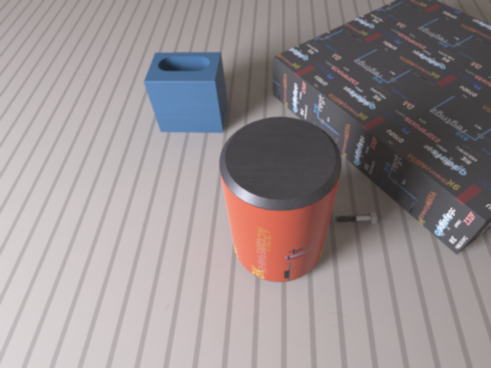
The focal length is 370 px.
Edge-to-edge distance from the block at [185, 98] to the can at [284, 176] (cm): 10.3
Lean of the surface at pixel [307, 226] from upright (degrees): 0
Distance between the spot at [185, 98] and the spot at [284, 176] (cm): 18.3
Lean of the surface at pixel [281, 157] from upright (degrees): 90
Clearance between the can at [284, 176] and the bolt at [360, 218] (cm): 1.4
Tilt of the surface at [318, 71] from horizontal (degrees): 0
